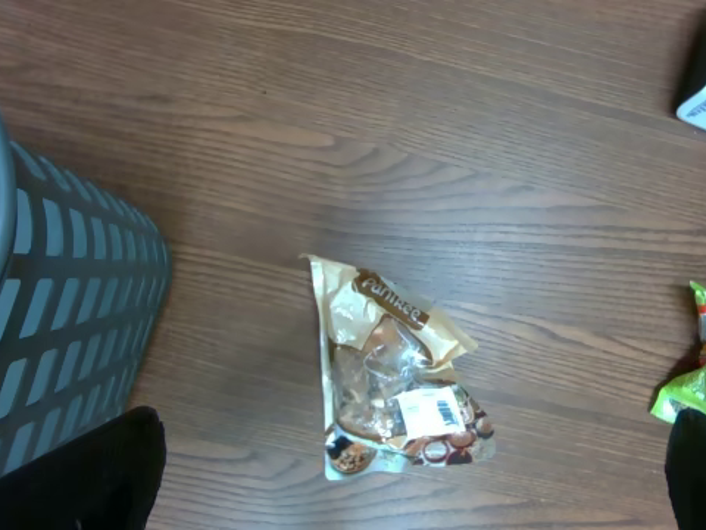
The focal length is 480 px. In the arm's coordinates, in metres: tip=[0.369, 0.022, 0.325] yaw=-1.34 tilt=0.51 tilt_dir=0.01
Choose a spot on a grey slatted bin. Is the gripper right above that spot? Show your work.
Grey slatted bin: pixel (25, 295)
Going straight down, the gripper lands at: (364, 320)
Gap right in the image ~ -0.146 m
Gap up in the image ~ 0.025 m
Image right, in the arm's axes = (cos(yaw), sin(yaw)) = (cos(-1.34), sin(-1.34)) = (0.229, -0.973)
Image up, in the arm's axes = (-sin(yaw), cos(yaw)) = (0.973, 0.229)
Move = gap right * image right + gap up * image up = -0.146 * (0.229, -0.973) + 0.025 * (0.973, 0.229) = (-0.009, 0.148) m
New position = tip + move = (0.369, 0.022) + (-0.009, 0.148) = (0.360, 0.170) m
Length of the move = sqrt((-0.009)**2 + 0.148**2) = 0.148 m
Lined up (within 0.02 m)? 0.148 >= 0.02, so no
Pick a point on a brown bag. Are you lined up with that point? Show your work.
Brown bag: pixel (394, 390)
Going straight down, the gripper lands at: (364, 320)
Gap right in the image ~ 0.025 m
Gap up in the image ~ -0.056 m
Image right, in the arm's axes = (cos(yaw), sin(yaw)) = (cos(-1.34), sin(-1.34)) = (0.229, -0.973)
Image up, in the arm's axes = (-sin(yaw), cos(yaw)) = (0.973, 0.229)
Move = gap right * image right + gap up * image up = 0.025 * (0.229, -0.973) + (-0.056) * (0.973, 0.229) = (-0.049, -0.037) m
New position = tip + move = (0.369, 0.022) + (-0.049, -0.037) = (0.320, -0.015) m
Length of the move = sqrt((-0.049)**2 + (-0.037)**2) = 0.061 m
Lined up (within 0.02 m)? 0.061 >= 0.02, so no
